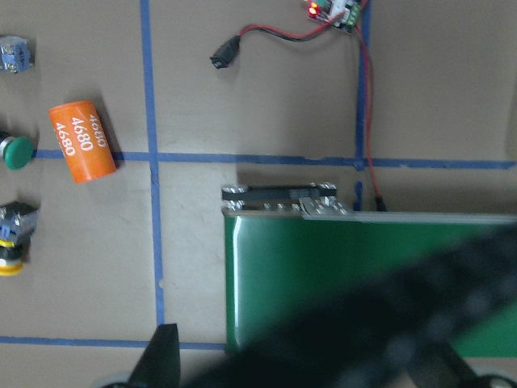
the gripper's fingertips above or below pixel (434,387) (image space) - Above
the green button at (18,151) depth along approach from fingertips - 25.4 cm
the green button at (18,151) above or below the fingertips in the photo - Above
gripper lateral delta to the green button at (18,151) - Left: 27.7 cm
